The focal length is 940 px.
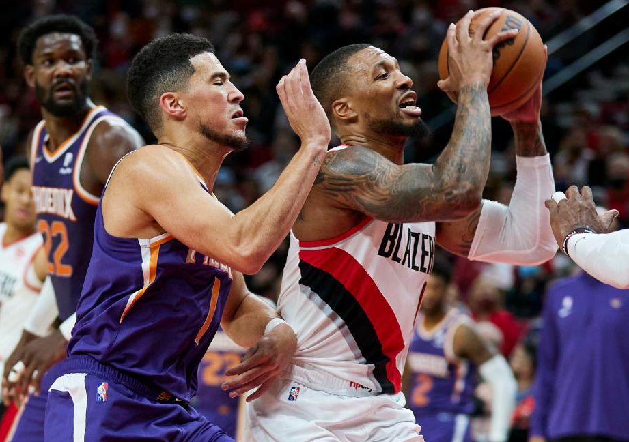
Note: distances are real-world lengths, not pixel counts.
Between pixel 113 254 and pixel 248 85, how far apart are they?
10946 mm

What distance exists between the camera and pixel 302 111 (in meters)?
3.31

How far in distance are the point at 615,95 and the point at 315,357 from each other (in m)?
10.3

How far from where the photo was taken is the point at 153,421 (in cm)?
334

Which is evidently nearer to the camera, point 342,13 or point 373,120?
point 373,120

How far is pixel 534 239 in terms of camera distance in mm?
4297

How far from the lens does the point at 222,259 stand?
3.20 metres

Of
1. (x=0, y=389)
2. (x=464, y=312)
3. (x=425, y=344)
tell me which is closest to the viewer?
(x=0, y=389)

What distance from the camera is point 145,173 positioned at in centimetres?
336

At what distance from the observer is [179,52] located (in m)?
3.72

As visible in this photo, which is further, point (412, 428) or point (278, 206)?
point (412, 428)

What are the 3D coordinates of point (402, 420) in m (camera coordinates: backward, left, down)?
(-3.83, -0.36, 0.82)

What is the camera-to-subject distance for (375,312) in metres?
3.81

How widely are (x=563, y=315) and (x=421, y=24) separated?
7.43m

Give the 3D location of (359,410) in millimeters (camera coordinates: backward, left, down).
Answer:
(-3709, -178, 749)

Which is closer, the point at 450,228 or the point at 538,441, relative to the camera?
the point at 450,228

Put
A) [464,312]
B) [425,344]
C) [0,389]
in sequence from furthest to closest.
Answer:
[464,312], [425,344], [0,389]

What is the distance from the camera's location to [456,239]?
431cm

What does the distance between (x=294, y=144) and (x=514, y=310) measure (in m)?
4.17

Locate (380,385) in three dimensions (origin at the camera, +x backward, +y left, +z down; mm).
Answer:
(-3842, -268, 675)

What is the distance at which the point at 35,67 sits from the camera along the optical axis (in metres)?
5.32

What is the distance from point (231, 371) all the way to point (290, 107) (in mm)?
1114

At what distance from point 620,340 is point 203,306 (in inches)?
169
